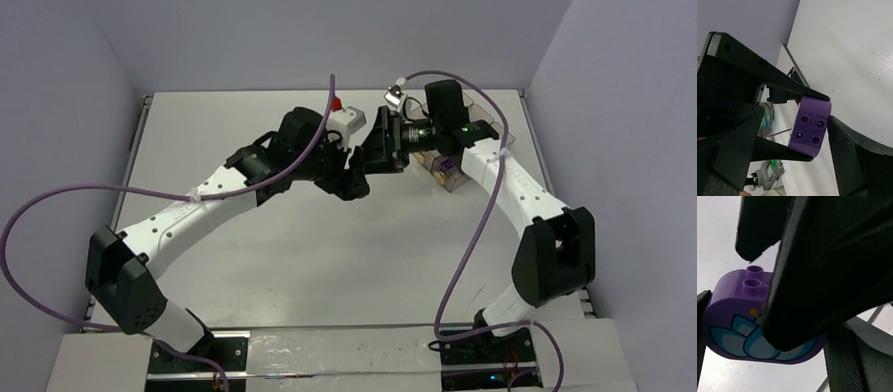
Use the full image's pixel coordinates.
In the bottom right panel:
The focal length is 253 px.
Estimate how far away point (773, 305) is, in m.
0.071
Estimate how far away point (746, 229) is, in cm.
13.1
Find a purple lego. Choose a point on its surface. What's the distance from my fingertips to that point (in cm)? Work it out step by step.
Where the fingertips would meet: at (765, 296), depth ≈ 14.9 cm
Purple lego: at (732, 320), depth ≈ 11.7 cm
Forward = object depth - fingertip depth = 11.7 - 14.9 = -3.2 cm
Right of the fingertips ≈ -1.4 cm
Down from the fingertips ≈ 0.7 cm
Total distance = √(forward² + right² + down²) = √((-3.2)² + (-1.4)² + 0.7²) = 3.6 cm
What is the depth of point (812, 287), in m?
0.069
